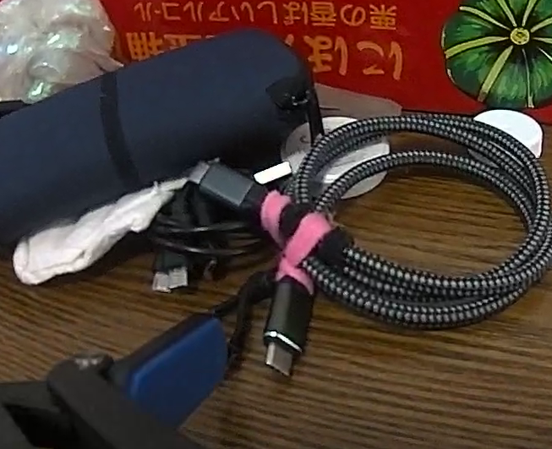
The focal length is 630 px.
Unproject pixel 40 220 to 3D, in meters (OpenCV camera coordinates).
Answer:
(-0.082, 0.000, 0.207)

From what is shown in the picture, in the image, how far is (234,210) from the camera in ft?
0.640

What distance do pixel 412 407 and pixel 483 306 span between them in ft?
0.120

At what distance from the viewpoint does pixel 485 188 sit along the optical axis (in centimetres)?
22.1

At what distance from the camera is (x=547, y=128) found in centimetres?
24.7

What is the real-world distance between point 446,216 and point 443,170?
2.6 centimetres

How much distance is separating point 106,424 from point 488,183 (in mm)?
171

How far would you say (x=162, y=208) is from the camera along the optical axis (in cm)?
20.7

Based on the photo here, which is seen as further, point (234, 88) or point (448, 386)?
point (234, 88)

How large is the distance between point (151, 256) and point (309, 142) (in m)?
0.068

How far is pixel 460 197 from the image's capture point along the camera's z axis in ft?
0.720

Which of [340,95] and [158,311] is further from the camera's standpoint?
[340,95]

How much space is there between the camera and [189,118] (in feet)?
0.676

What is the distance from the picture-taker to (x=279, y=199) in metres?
0.188

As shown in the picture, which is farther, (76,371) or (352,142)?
(352,142)

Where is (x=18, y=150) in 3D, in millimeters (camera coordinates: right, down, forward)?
(-94, -24, 212)

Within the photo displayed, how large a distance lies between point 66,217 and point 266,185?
71mm

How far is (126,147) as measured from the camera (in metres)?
0.204

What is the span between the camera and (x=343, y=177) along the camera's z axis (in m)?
0.210

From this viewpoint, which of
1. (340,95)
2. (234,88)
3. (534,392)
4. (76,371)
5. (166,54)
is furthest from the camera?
(340,95)

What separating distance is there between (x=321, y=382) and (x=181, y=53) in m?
0.135

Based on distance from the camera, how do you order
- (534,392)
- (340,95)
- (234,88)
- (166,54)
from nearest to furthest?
1. (534,392)
2. (234,88)
3. (166,54)
4. (340,95)

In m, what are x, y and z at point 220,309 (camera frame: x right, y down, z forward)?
(-0.017, 0.025, 0.187)
